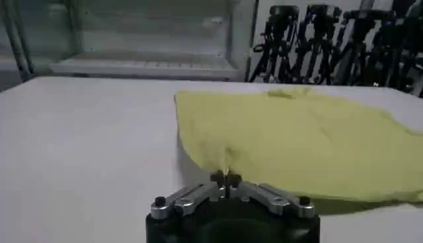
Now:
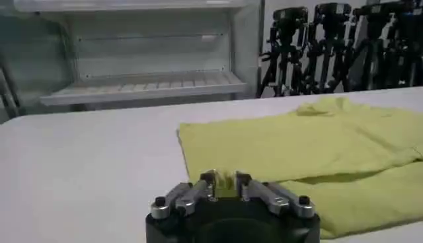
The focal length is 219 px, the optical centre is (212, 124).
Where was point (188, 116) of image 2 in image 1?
[182, 90]
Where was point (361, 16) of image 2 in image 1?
[350, 20]
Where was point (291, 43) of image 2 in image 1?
[282, 38]
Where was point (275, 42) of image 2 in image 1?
[269, 36]
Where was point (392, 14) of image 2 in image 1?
[377, 21]
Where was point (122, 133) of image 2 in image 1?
[129, 96]
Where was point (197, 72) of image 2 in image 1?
[194, 56]
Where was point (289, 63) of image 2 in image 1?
[278, 56]
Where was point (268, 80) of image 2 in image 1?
[259, 70]
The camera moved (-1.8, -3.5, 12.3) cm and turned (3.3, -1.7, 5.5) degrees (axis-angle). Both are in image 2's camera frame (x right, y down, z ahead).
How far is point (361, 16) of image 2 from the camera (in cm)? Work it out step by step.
Same point in image 1: (350, 20)
Lens distortion: small
Without the rotation = (350, 20) rotated by (-3.3, 1.7, -5.5) degrees = (345, 21)
Shift in x = 345 − 361 = -16 px
Pixels from centre = 345 − 212 = 133 px
Depth = (focal length × move right − pixels from centre × move ahead) ÷ shift = (219 × (-1.8) − 133 × 12.3) ÷ (-16) = (-394.2 − 1635.9) ÷ (-16) = -2030.1 ÷ (-16) = 126.9 cm
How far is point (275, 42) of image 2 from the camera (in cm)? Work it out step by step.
Same point in image 1: (269, 36)
Lens distortion: small
Without the rotation = (269, 36) rotated by (-3.3, 1.7, -5.5) degrees = (267, 44)
Shift in x = 267 − 275 = -8 px, too small to triangulate
Estimated depth ≈ 119.8 cm
